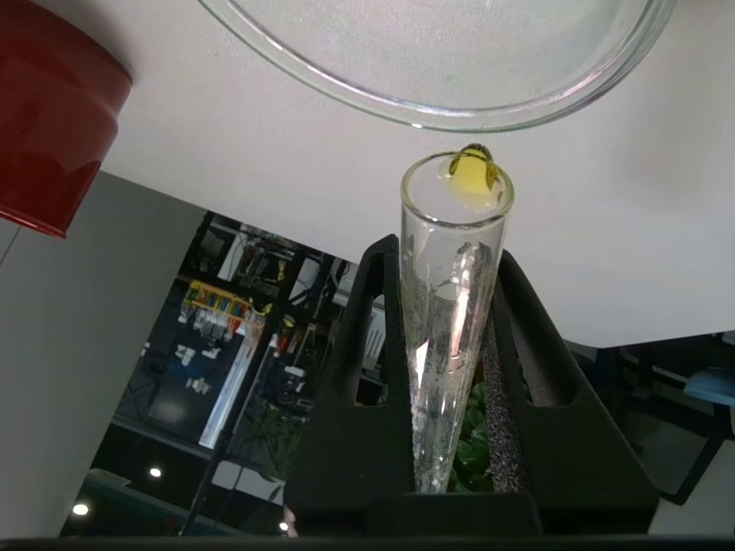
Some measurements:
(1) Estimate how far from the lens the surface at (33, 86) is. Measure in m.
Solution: 0.22 metres
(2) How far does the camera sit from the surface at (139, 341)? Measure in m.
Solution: 0.90 metres
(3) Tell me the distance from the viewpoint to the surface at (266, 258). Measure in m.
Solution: 3.02 metres
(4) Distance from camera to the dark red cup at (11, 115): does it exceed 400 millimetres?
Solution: no
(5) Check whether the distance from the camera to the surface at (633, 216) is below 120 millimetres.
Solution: no
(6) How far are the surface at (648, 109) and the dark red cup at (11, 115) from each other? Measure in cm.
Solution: 25 centimetres
